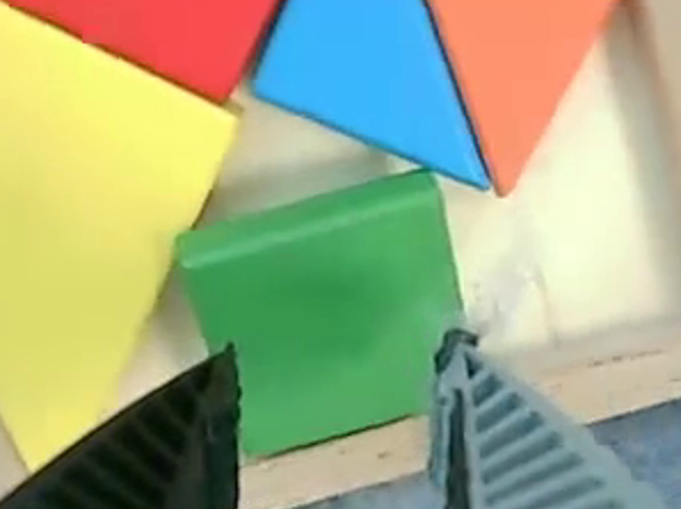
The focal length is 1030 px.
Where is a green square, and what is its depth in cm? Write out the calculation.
Position in the image: (330, 288)
Endpoints: (210, 347), (455, 281)
Size in pixels = √((455 − 210)² + (347 − 281)²) = 254 px
Physical size ≈ 3.3 cm
Depth = focal length × physical size ÷ size in pixels = 1030 × 3.3 ÷ 254 = 13.4 cm
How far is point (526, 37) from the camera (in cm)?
12.7
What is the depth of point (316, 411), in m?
0.142
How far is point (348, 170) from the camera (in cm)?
14.1
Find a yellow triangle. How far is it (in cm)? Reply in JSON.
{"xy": [44, 170], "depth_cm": 13.4}
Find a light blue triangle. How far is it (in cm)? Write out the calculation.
Position in the image: (355, 60)
Endpoints: (257, 72), (427, 12)
Size in pixels = √((427 − 257)² + (72 − 12)²) = 180 px
Physical size ≈ 2.2 cm
Depth = focal length × physical size ÷ size in pixels = 1030 × 2.2 ÷ 180 = 12.6 cm
